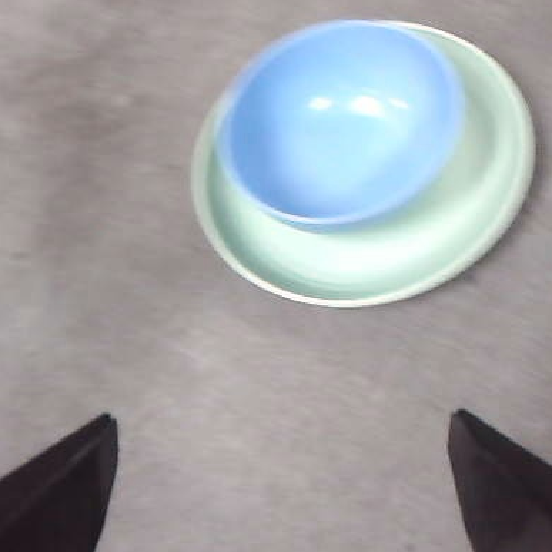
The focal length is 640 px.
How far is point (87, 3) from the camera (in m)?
0.532
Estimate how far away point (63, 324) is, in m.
0.419
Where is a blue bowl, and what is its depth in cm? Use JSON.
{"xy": [343, 120], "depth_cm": 43.4}
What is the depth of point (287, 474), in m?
0.351
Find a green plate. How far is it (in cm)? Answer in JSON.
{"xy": [392, 258], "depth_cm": 38.4}
